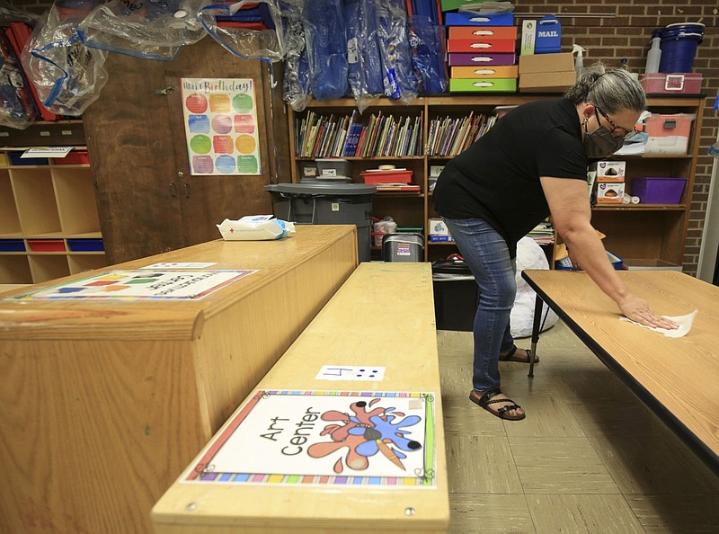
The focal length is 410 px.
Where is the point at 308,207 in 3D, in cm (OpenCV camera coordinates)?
(-31, -37, 254)

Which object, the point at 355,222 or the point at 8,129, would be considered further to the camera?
the point at 8,129

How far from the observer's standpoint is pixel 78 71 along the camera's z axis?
2416mm

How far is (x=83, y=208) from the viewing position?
3303 mm

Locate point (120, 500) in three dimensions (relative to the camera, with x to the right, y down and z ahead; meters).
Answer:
(-0.40, 0.40, 0.70)

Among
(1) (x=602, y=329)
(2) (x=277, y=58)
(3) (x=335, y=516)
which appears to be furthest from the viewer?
(2) (x=277, y=58)

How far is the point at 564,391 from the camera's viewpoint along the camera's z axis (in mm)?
1895

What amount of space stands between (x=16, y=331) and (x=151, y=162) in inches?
92.4

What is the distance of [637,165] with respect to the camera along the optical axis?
3162 millimetres

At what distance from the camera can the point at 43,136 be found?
3.22m

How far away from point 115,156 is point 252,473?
274cm

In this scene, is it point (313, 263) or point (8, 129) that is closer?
point (313, 263)

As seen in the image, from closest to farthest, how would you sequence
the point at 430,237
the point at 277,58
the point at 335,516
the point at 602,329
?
the point at 335,516, the point at 602,329, the point at 277,58, the point at 430,237

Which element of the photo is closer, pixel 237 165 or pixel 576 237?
pixel 576 237

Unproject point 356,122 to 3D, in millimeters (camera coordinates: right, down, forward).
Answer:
(-23, -1051, 3004)

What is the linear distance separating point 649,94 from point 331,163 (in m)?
2.22

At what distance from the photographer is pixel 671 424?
2.43 ft

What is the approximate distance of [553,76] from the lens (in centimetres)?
261

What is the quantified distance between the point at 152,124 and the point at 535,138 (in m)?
2.34

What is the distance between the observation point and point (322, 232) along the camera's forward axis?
5.69ft

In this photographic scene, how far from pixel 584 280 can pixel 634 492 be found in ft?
2.48

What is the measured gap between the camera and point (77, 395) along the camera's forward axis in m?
0.66

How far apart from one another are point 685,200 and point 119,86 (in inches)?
153
